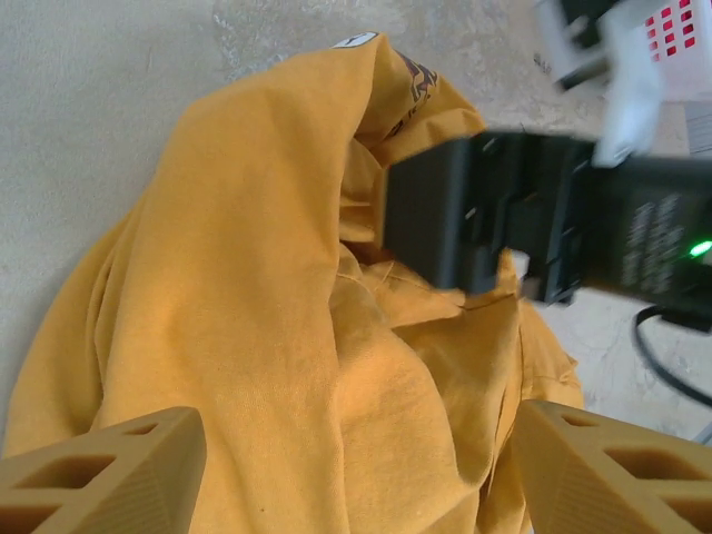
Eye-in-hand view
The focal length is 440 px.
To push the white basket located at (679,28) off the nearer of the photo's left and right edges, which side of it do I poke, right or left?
left
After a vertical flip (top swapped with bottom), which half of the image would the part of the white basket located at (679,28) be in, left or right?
right
